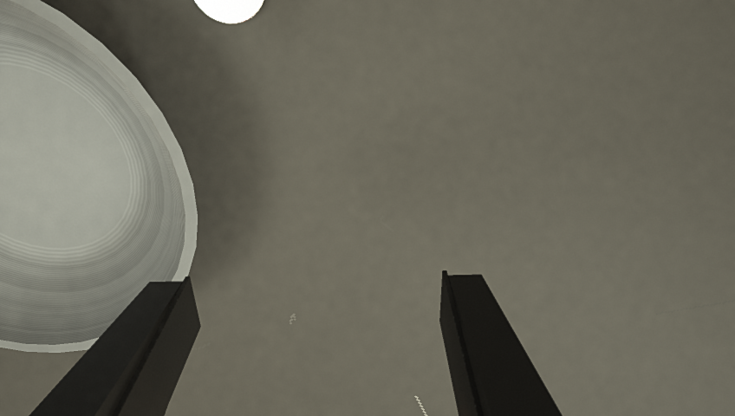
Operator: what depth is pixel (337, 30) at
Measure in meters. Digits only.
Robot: 0.126
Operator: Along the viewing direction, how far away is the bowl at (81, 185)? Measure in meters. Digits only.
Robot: 0.143
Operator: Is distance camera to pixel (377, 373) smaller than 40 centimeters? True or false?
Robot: true
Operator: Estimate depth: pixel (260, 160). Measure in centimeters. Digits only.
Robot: 14.2
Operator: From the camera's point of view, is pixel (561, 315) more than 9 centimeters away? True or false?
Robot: true
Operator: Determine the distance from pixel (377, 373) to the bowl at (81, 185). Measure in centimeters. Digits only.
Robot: 11.1
